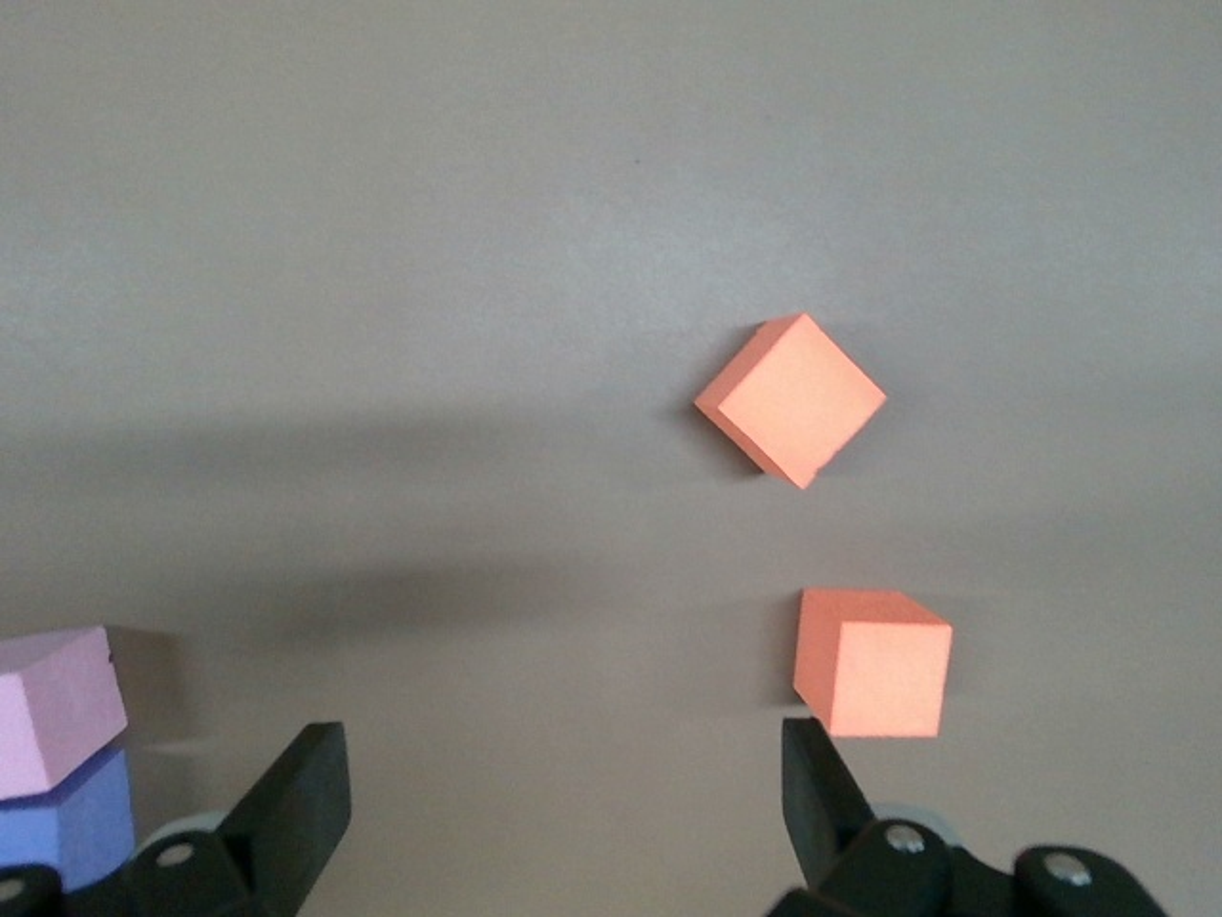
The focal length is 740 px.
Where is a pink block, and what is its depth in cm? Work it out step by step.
Location: (62, 705)
Edge pixels: (45, 633), (66, 777)
Apparent size = sqrt((66 - 45)^2 + (777 - 633)^2) = 146 px
Real size ≈ 7.5 cm
Depth = focal length * real size / apparent size = 740 * 7.5 / 146 = 38.0 cm
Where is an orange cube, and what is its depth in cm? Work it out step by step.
Location: (871, 648)
Edge pixels: (796, 658), (946, 671)
Apparent size = sqrt((946 - 796)^2 + (671 - 658)^2) = 151 px
Real size ≈ 8.0 cm
Depth = focal length * real size / apparent size = 740 * 8.0 / 151 = 39.2 cm
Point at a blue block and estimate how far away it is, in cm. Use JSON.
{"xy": [73, 830], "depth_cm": 36.5}
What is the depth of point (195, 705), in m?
0.408
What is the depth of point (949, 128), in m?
0.401
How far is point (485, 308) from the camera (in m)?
0.392
